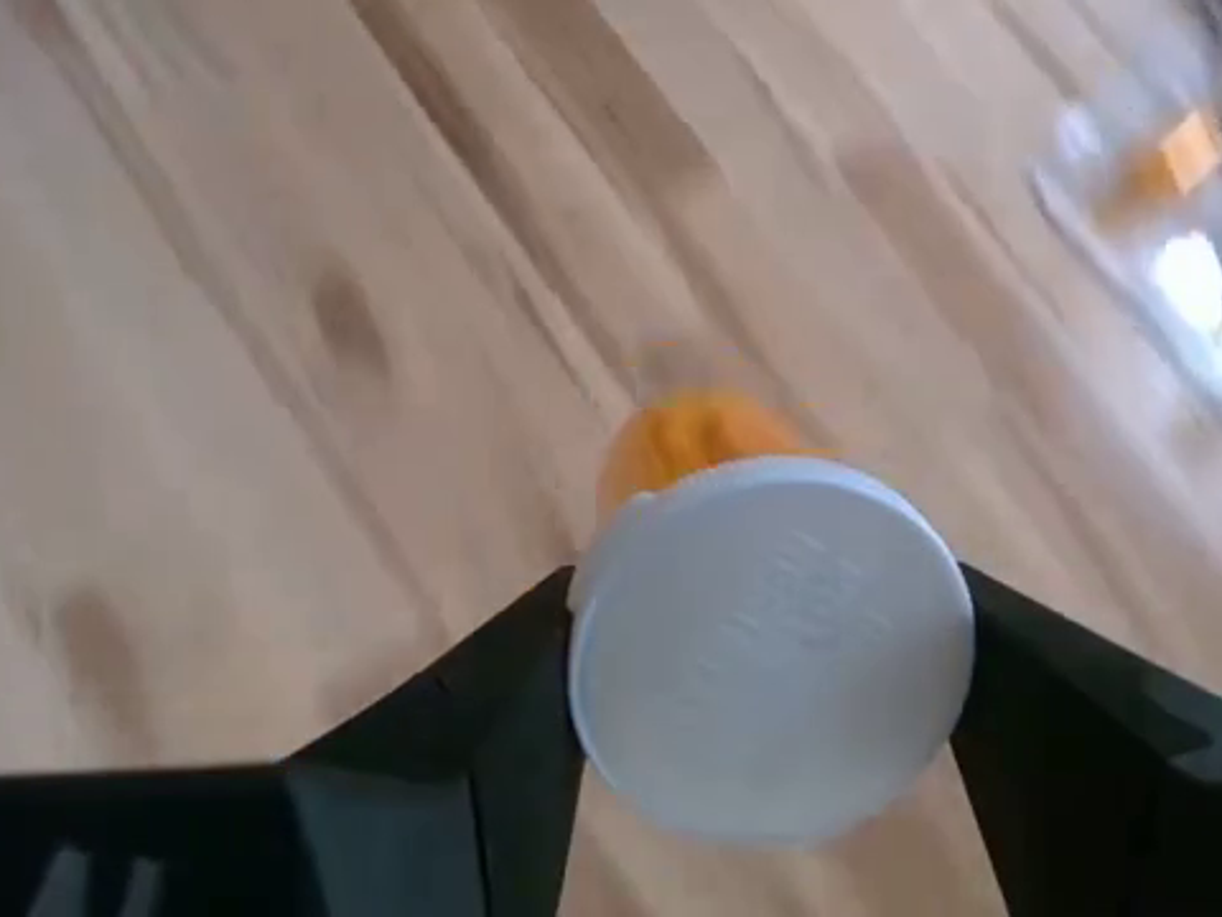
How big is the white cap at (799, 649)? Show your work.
True span ≈ 4.3 cm
Edges: (574, 649), (973, 649)
Span in the image = 973 - 574 = 399 px
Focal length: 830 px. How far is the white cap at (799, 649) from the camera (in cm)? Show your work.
Depth = focal length * true span / span in the image = 830 * 4.3 / 399 = 8.9 cm
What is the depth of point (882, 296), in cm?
31.9
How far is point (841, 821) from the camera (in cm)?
9.1
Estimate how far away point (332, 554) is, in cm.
24.6
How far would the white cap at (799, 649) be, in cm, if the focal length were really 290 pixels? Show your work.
Depth = focal length * true span / span in the image = 290 * 4.3 / 399 = 3.1 cm
